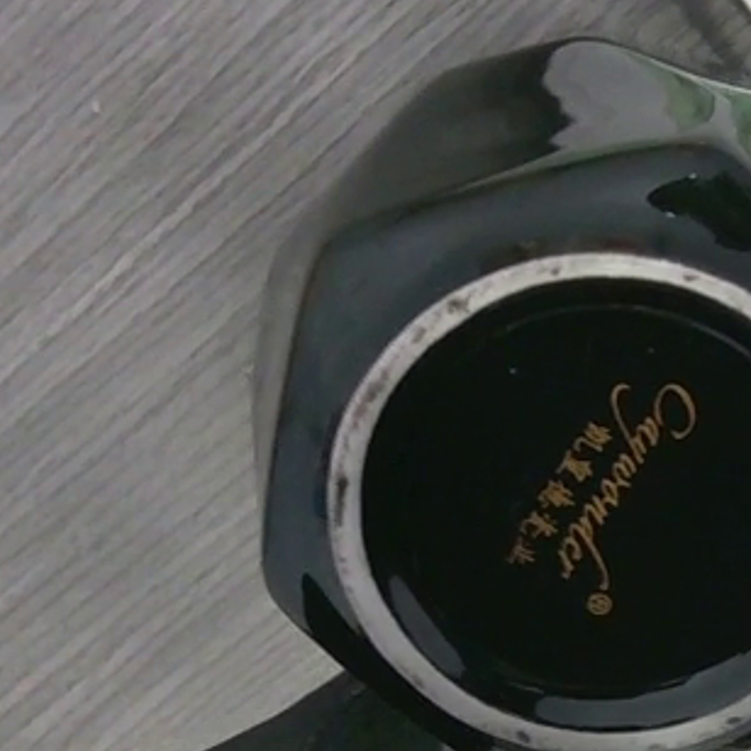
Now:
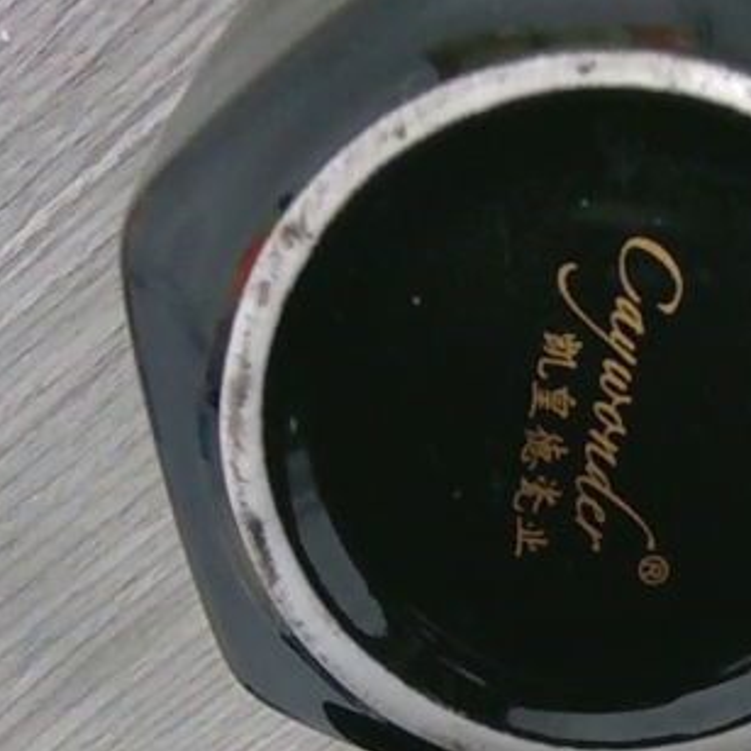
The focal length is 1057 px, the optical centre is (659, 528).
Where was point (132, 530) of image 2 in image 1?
[204, 530]
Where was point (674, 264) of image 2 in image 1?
moved
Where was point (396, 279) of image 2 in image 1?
moved
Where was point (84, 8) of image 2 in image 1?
[163, 82]
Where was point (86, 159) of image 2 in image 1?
[164, 210]
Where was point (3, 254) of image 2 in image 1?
[94, 293]
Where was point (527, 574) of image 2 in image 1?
moved
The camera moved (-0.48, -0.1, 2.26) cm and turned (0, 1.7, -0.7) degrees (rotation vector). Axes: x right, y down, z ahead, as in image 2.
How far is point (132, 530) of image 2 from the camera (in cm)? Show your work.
In image 1: (204, 530)
Lens distortion: small
Without the rotation = (204, 530) rotated by (0, -1.7, 0.7) degrees = (166, 524)
Parallax in x = 166 - 132 = 34 px
Pixels from centre = 166 - 659 = -493 px
Depth = (focal length * move right - pixels from centre * move ahead) / parallax = (1057 * (-0.48) - (-493) * 2.26) / 34 = (-507.36 - (-1114.18)) / 34 = 606.82 / 34 = 17.8 cm
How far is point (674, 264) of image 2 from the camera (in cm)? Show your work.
In image 1: it moved, so can't triangulate
Depth ≈ 8.0 cm
